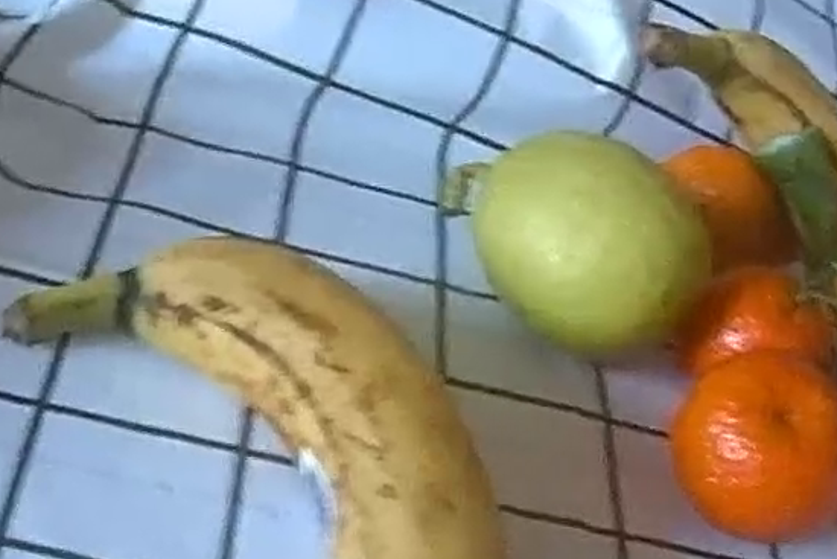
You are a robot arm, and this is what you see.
For a two-finger grasp, how wide is the smaller green fruit at x=586, y=232? Tell me briefly.
About 55 mm, judging by the image.
Tell me the distance from the viewpoint to the banana at x=265, y=322. Tell me briefly.
248 mm or so.
What is the Euclidean distance between the banana at x=265, y=322 and the smaller green fruit at x=586, y=232? Tell me briefly.
Around 89 mm.
Report the depth value at the smaller green fruit at x=586, y=232. Answer in a sentence.
I'd estimate 282 mm.
